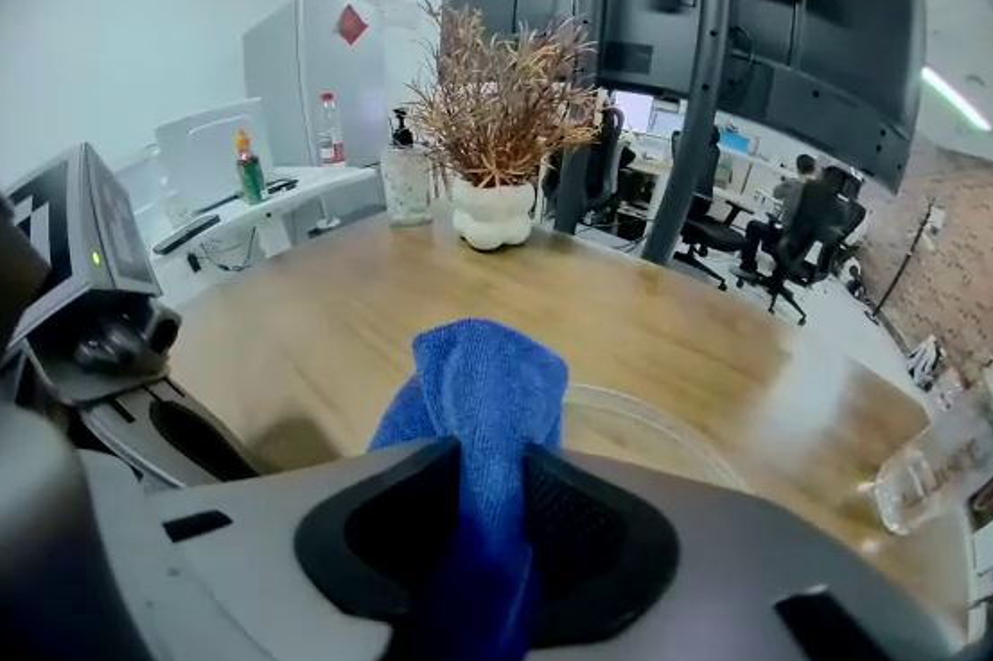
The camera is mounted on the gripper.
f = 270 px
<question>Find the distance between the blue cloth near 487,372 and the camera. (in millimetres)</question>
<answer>The blue cloth near 487,372 sits about 109 millimetres away.</answer>
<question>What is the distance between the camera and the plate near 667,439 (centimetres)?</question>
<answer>About 14.6 centimetres.</answer>
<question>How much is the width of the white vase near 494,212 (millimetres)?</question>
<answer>That'd be about 103 millimetres.</answer>
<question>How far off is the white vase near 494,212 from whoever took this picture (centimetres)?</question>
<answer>31.4 centimetres.</answer>
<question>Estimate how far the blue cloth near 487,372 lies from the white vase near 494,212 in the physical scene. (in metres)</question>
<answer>Roughly 0.250 metres in a straight line.</answer>
